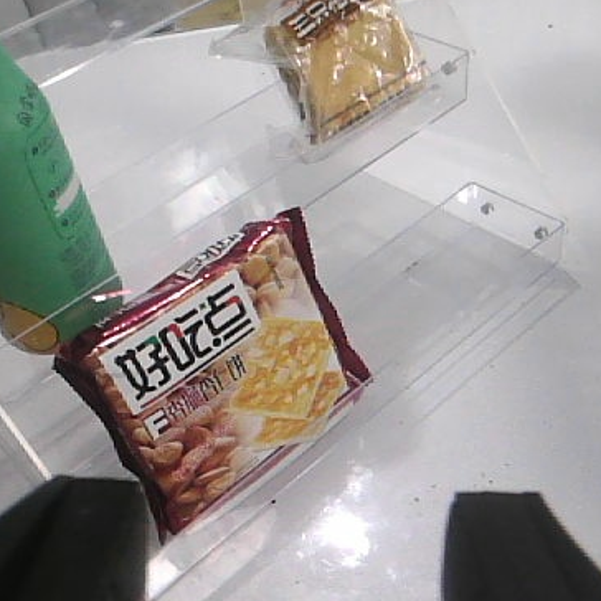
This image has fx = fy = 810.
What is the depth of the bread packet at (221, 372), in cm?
42.9
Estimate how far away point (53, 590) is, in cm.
8.8
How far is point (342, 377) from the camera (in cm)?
46.0
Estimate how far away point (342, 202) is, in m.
0.630
